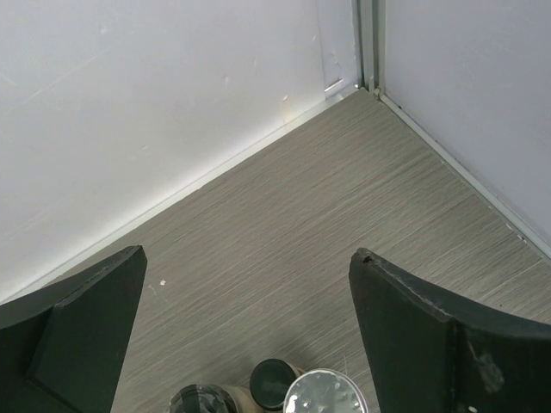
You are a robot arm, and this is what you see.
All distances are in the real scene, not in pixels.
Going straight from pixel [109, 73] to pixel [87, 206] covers 8.2 inches.
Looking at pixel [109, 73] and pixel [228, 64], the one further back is pixel [228, 64].
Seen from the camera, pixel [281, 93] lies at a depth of 21.0 inches.
